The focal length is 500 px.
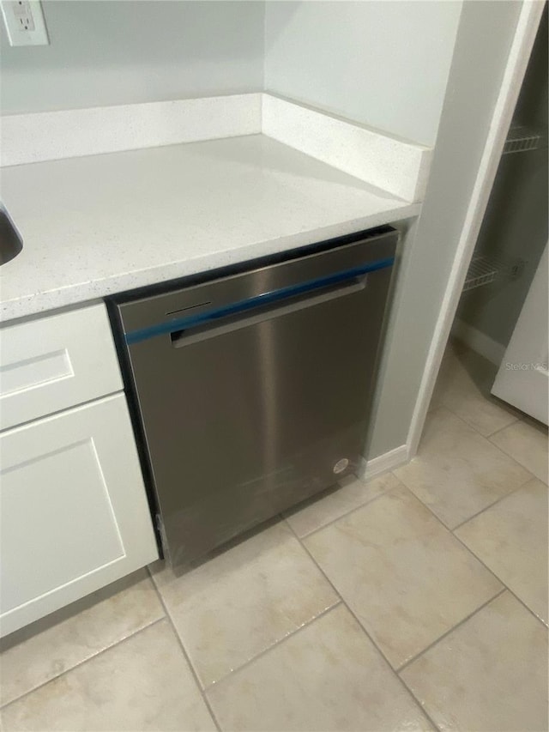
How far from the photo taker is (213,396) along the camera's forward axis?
42.1 inches

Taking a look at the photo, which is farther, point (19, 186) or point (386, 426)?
point (386, 426)

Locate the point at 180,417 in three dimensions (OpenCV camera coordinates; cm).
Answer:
(-20, 11, 105)

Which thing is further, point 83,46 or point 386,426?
point 386,426

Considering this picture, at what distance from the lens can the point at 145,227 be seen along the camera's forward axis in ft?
3.21

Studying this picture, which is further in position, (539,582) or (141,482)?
(539,582)

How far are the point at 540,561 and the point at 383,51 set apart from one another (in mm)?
1405

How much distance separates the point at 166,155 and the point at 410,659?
1.43m

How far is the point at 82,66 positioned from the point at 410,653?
1672 millimetres

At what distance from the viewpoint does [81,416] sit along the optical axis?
37.4 inches

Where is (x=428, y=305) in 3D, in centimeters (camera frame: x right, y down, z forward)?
(41, -16, 135)

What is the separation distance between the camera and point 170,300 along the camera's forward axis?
886 mm

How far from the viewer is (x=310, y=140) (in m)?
1.33

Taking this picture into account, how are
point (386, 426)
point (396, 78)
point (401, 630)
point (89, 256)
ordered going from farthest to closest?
1. point (386, 426)
2. point (401, 630)
3. point (396, 78)
4. point (89, 256)

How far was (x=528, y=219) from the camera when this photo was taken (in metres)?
1.92

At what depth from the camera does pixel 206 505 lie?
4.07 ft

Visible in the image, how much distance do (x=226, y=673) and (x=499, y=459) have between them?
115 cm

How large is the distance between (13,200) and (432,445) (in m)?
1.50

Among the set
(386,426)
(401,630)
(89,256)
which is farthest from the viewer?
(386,426)

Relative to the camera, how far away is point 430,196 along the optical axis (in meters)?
1.13

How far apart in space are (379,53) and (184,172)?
51 cm

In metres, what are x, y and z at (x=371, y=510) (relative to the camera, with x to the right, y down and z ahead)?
(0.31, 0.46, 1.60)

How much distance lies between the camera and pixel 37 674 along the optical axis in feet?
3.97
